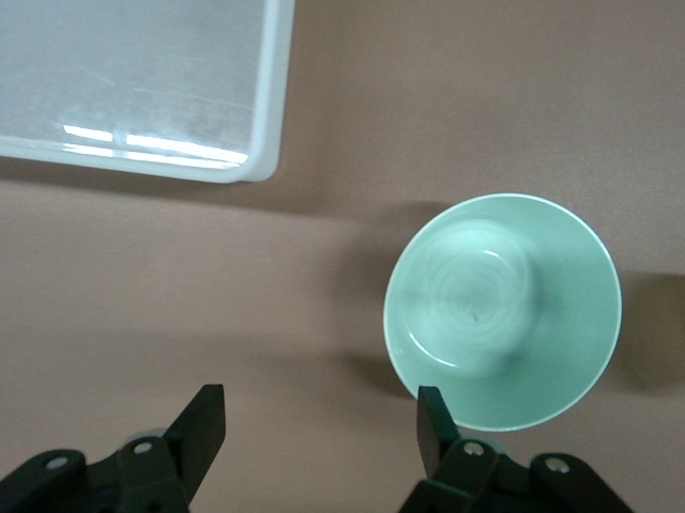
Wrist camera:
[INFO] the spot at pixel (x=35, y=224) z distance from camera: 0.24m.
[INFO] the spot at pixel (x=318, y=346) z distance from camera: 0.25m.
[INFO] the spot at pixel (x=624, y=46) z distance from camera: 0.24m.
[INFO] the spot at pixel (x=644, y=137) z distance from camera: 0.24m.
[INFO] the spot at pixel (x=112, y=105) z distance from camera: 0.23m.
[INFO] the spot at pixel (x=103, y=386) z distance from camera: 0.25m.
